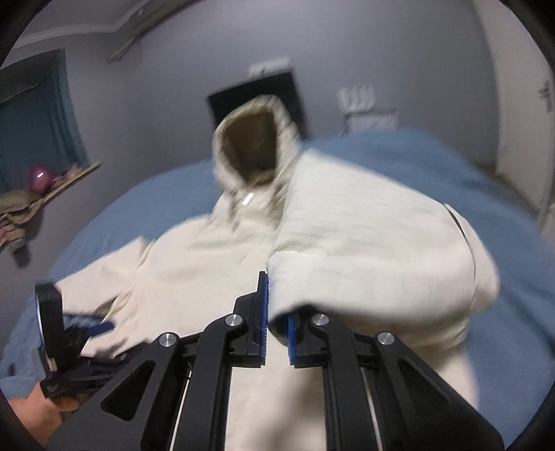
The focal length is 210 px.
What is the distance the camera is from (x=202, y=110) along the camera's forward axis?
1.67m

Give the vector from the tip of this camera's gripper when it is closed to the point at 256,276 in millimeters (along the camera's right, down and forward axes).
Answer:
(-30, 39, 182)

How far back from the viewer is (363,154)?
573 mm

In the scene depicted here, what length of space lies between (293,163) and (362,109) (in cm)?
128.6

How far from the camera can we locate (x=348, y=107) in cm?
133.7

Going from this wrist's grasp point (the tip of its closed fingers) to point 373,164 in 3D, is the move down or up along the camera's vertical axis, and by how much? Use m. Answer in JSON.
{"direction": "up", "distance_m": 0.197}

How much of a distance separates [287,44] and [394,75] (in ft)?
2.81

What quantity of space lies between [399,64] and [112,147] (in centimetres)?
265.2

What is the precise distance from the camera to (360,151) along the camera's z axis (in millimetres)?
595

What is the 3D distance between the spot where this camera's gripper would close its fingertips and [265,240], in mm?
234

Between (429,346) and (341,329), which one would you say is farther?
(429,346)

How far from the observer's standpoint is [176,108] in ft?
5.54

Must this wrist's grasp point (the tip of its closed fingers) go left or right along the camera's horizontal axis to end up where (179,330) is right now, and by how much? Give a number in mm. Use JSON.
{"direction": "left", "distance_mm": 142}

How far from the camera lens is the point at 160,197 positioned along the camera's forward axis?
0.75 metres

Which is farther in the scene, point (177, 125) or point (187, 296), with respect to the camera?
point (177, 125)

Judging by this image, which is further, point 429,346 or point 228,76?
point 228,76

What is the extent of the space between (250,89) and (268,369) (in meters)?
1.67

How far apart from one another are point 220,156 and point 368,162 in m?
0.38

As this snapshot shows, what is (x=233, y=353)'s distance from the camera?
6.3 cm

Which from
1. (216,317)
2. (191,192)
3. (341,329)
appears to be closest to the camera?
(341,329)

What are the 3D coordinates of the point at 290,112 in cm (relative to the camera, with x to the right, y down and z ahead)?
(10.5, -84.5, 142.4)

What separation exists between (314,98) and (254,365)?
5.552 feet

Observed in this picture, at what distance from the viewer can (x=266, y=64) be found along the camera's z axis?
4.431 feet

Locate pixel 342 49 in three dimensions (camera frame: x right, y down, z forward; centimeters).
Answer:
(49.3, -131.3, 112.5)

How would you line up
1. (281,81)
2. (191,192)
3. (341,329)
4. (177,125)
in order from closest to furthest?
(341,329) → (191,192) → (281,81) → (177,125)

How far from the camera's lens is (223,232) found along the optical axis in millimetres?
400

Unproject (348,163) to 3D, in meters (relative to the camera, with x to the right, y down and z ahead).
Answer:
(0.199, -0.170, 0.543)
